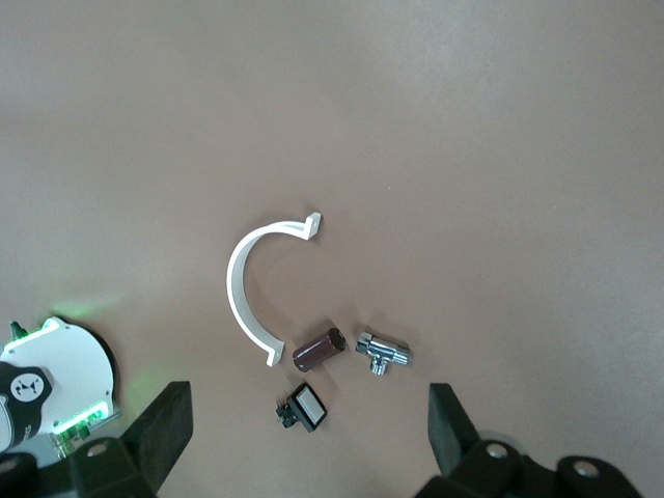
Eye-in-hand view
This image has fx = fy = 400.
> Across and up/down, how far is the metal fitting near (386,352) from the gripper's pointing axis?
0.07 m to the right, then 0.07 m down
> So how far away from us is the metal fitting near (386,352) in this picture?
~0.44 m
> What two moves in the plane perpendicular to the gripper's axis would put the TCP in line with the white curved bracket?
0.02 m to the left, then 0.06 m up
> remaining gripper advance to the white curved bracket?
~0.28 m
